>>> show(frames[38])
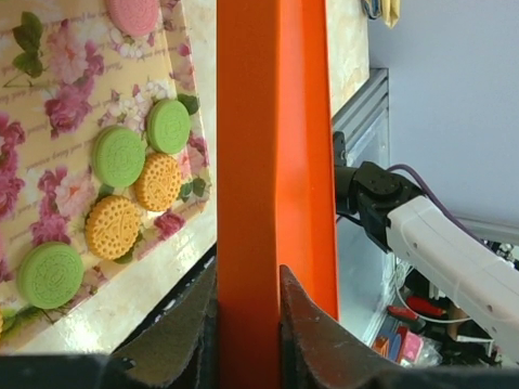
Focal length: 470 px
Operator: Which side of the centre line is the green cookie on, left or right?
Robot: Left
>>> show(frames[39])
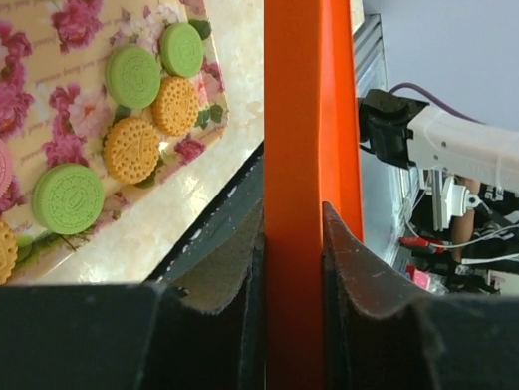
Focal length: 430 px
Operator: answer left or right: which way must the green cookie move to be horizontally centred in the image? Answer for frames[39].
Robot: Right
